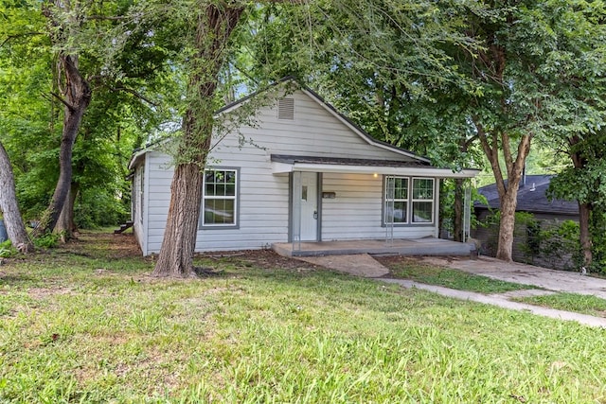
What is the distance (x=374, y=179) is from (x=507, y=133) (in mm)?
3992

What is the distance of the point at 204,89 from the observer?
663 centimetres

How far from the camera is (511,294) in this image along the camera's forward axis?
7156mm

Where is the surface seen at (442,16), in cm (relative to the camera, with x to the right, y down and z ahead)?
(289, -384, 843)

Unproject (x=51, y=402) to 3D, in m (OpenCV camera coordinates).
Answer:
(-1.61, 1.28, 2.60)

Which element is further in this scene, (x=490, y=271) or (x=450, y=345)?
(x=490, y=271)

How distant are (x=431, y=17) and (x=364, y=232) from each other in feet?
22.3

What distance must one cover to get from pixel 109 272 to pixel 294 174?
530 centimetres

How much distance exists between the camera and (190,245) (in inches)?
279

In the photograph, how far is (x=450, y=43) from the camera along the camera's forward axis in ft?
33.3

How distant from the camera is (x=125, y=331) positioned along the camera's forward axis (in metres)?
3.87

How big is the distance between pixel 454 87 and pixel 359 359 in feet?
29.1

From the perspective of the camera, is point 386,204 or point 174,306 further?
point 386,204

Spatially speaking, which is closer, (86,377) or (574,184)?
(86,377)

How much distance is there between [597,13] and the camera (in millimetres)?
9023

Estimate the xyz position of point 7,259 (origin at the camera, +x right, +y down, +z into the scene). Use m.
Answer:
(-5.51, 1.08, 7.57)

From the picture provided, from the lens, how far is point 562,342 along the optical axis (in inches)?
169

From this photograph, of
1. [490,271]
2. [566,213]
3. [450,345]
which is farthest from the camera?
[566,213]

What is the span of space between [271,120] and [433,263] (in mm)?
5863

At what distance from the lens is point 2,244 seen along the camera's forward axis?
7977 mm

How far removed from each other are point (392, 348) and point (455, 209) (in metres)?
12.0

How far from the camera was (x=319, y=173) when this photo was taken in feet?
39.6

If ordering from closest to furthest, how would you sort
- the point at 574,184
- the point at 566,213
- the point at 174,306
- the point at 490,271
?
the point at 174,306, the point at 490,271, the point at 574,184, the point at 566,213
